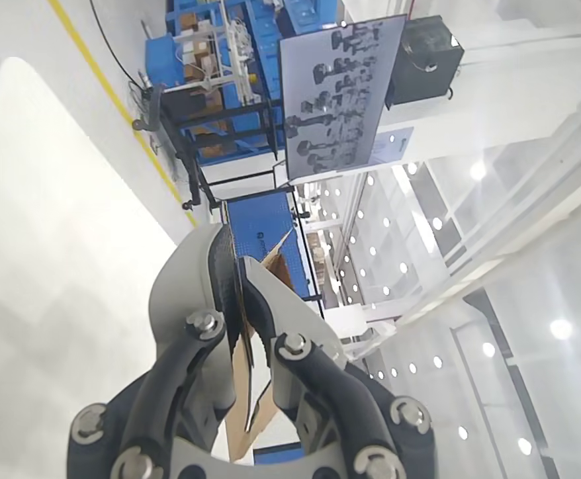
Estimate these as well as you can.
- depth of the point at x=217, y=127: 3.0 metres.
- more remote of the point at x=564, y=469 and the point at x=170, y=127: The point at x=564, y=469.
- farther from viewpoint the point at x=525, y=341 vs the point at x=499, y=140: The point at x=525, y=341.
